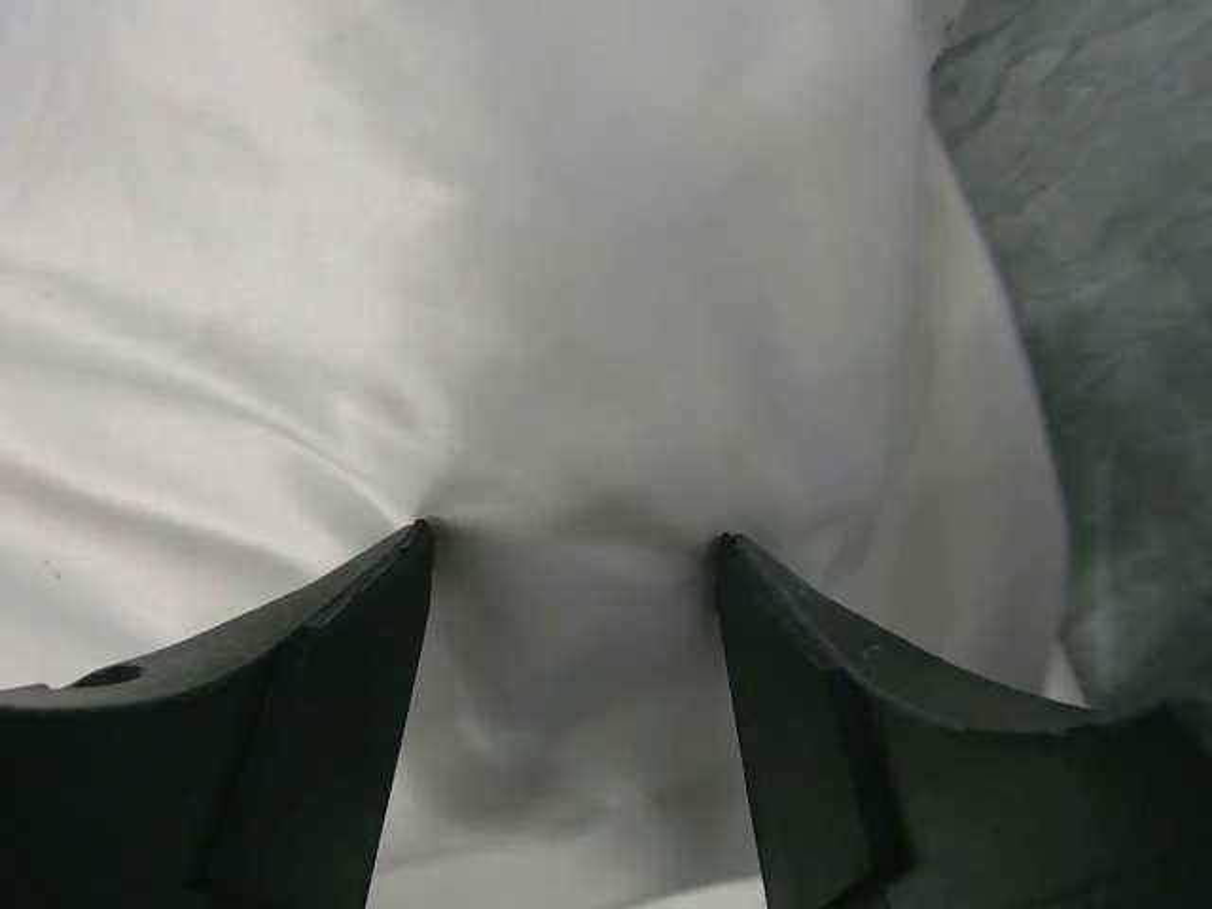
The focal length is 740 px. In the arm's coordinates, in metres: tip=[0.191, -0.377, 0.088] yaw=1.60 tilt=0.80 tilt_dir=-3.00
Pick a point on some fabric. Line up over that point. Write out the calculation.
Fabric: pixel (603, 285)
Spot straight below the gripper: (574, 547)
Offset right in the image ≈ 0.006 m
Offset up in the image ≈ 0.052 m
Image right, in the arm's axes = (cos(yaw), sin(yaw)) = (cos(1.60), sin(1.60)) = (-0.029, 1.000)
Image up, in the arm's axes = (-sin(yaw), cos(yaw)) = (-1.000, -0.029)
Move = offset right × image right + offset up × image up = 0.006 × (-0.029, 1.000) + 0.052 × (-1.000, -0.029) = (-0.052, 0.004) m
Goal = tip + move = (0.191, -0.377) + (-0.052, 0.004) = (0.139, -0.373) m
Length of the move = √((-0.052)² + 0.004²) = 0.052 m
Lined up to begin with (within 0.02 m)? 0.052 ≥ 0.02, so no
